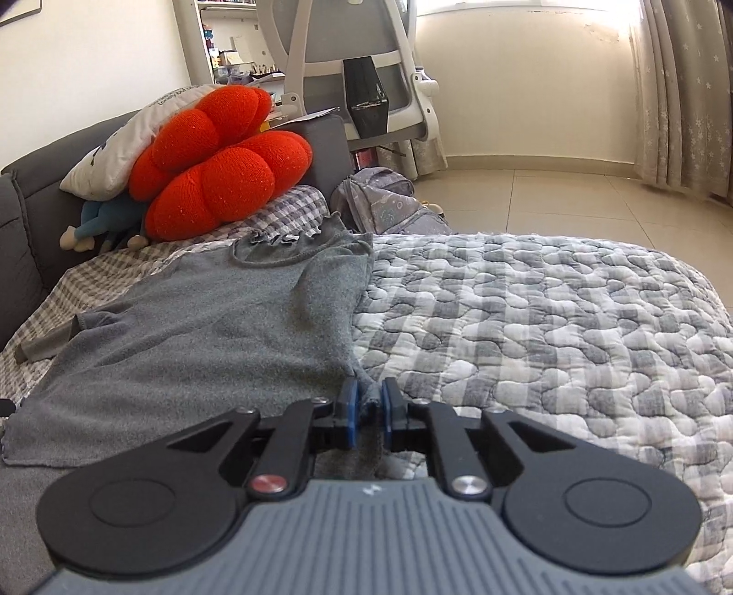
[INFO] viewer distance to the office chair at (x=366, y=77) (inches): 32.8
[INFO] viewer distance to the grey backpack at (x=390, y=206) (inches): 29.4
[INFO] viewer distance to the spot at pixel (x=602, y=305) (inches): 7.2
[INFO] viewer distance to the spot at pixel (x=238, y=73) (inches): 48.1
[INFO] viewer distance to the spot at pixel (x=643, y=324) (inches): 6.2
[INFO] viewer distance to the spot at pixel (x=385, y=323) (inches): 8.4
